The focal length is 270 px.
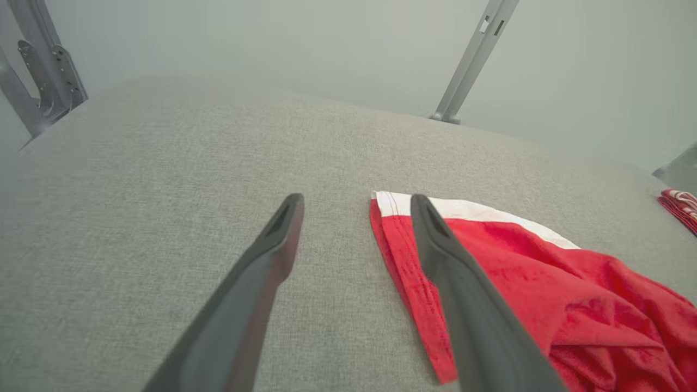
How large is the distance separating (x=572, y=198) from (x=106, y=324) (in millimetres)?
499

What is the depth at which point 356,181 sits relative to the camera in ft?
0.916

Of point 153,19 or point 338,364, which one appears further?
point 153,19

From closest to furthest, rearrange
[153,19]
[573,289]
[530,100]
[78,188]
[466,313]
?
1. [466,313]
2. [573,289]
3. [78,188]
4. [153,19]
5. [530,100]

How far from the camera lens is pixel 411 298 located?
0.626 ft

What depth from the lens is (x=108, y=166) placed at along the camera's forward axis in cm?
23.2

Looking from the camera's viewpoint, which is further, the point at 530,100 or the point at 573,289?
the point at 530,100

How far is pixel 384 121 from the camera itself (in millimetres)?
400

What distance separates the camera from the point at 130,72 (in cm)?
65.1

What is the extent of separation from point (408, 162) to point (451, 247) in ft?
0.845

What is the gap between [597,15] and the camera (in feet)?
1.989

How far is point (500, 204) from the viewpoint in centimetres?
30.3

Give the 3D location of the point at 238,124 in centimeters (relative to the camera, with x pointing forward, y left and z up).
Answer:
(30.8, 12.7, 7.2)

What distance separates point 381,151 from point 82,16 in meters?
0.757

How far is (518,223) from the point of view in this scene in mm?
256

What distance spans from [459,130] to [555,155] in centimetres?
18.7

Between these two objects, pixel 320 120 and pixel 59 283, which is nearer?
pixel 59 283

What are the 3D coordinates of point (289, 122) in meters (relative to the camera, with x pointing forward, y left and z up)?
(0.334, 0.073, 0.081)

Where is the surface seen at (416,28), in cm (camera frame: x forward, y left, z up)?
(61.6, -16.0, 37.0)

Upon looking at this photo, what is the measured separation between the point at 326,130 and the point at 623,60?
35.05 inches

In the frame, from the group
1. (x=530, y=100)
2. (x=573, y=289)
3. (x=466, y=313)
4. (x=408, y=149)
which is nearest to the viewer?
(x=466, y=313)

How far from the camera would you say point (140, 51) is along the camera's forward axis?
621 millimetres

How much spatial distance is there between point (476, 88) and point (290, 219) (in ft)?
2.637
